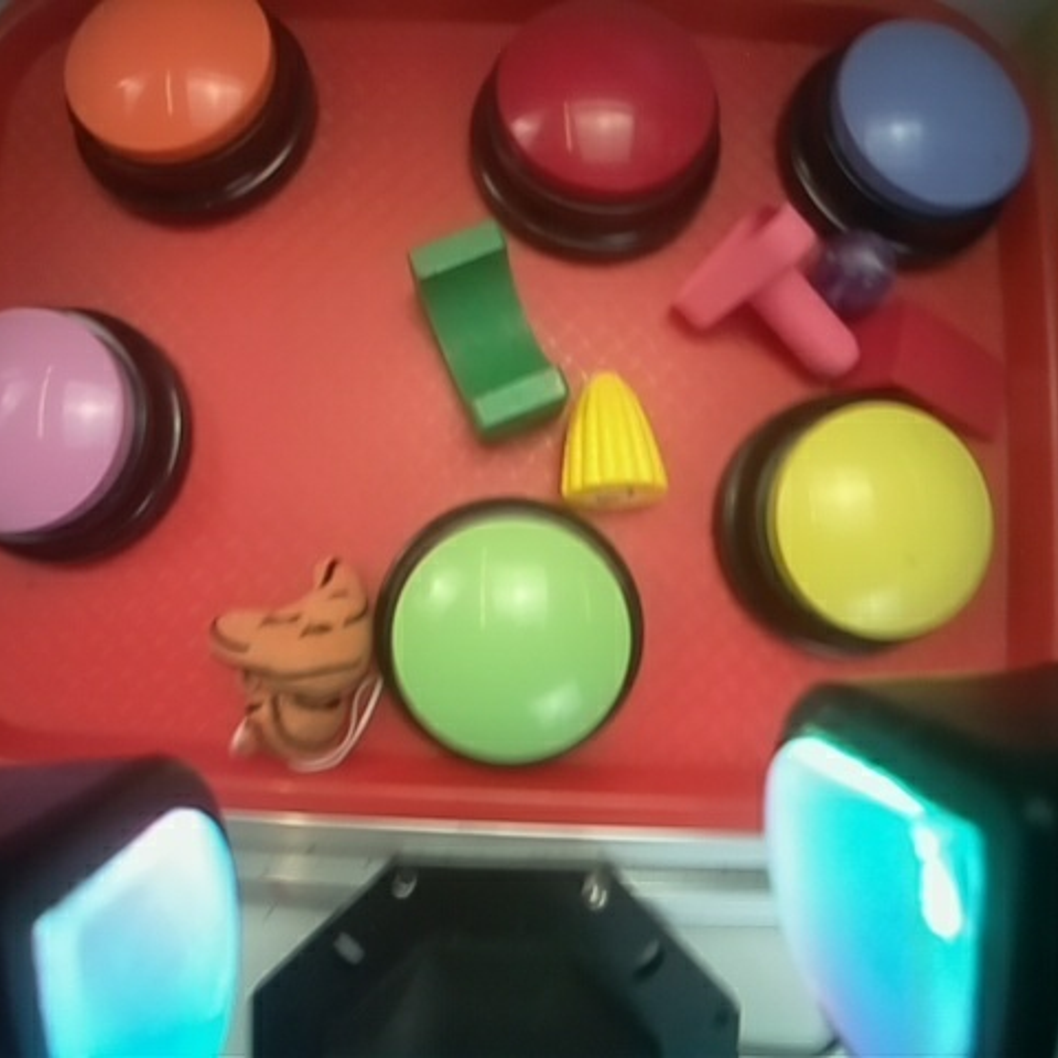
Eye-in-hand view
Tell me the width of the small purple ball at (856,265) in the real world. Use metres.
0.026 metres
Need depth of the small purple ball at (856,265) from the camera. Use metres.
0.231 metres
